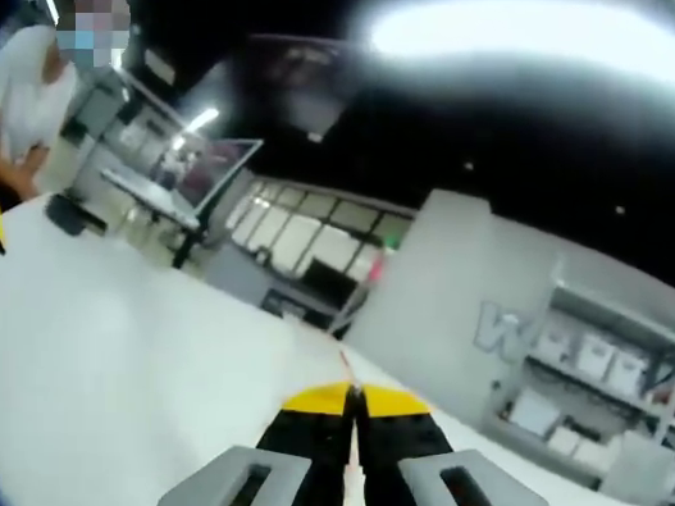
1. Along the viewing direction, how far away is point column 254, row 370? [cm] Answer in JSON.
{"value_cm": 39.7}
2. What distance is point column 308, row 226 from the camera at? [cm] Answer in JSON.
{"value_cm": 465.5}
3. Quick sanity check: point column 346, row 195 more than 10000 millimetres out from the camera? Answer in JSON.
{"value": false}
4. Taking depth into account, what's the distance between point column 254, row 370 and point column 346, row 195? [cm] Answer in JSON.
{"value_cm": 421.1}
